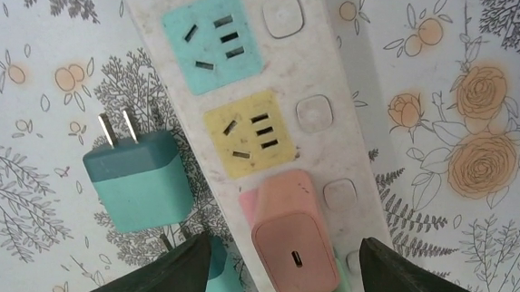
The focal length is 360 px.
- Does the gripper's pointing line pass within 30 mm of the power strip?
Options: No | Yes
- No
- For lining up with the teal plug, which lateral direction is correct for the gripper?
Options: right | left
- left
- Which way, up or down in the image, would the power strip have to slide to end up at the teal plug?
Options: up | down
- down
